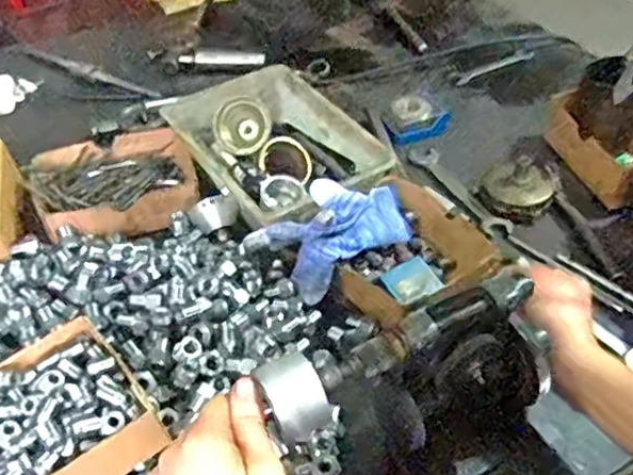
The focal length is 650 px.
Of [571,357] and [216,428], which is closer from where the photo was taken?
[216,428]

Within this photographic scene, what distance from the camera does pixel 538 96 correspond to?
947 mm

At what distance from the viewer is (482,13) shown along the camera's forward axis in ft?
3.820

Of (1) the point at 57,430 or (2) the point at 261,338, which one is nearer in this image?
(1) the point at 57,430

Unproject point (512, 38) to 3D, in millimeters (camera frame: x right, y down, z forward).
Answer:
(307, -308, 1068)

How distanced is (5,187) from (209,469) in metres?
0.514

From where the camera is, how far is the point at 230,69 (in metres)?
0.981

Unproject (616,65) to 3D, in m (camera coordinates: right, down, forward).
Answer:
(0.356, -0.201, 0.804)

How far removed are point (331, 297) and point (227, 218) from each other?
0.149m

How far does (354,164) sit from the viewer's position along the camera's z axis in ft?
2.539

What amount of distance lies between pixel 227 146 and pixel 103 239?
20.0cm

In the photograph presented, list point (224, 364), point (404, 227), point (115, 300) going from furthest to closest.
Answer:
point (404, 227) → point (115, 300) → point (224, 364)

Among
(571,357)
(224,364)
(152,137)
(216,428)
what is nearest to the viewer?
(216,428)

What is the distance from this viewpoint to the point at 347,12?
1.056m

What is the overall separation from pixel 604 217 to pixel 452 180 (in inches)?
6.91

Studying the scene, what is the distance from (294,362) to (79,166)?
49.7 centimetres

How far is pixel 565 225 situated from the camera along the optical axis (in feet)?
2.433

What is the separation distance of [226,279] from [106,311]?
0.116 m

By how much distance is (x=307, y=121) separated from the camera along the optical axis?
2.736 ft

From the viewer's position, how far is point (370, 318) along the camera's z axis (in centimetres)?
63.1

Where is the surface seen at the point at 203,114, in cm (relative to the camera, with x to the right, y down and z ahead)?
(-13.9, -14.8, 81.5)

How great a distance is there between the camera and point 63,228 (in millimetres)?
676
